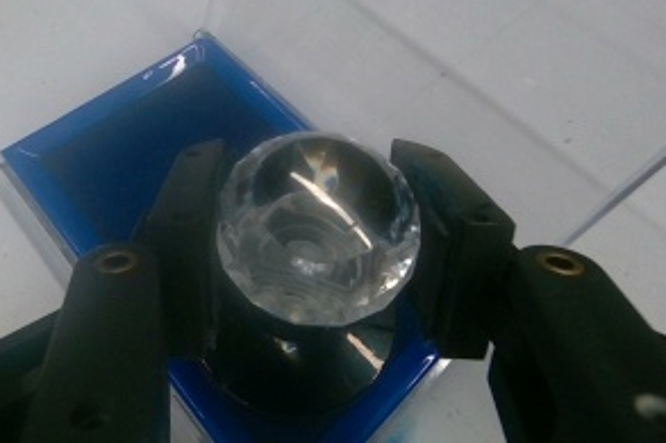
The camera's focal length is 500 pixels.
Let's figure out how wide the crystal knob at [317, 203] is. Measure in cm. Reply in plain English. The estimated width of the crystal knob at [317, 203] is 3.4 centimetres.
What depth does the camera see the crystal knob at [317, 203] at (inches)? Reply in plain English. The camera is separated from the crystal knob at [317, 203] by 3.4 inches.
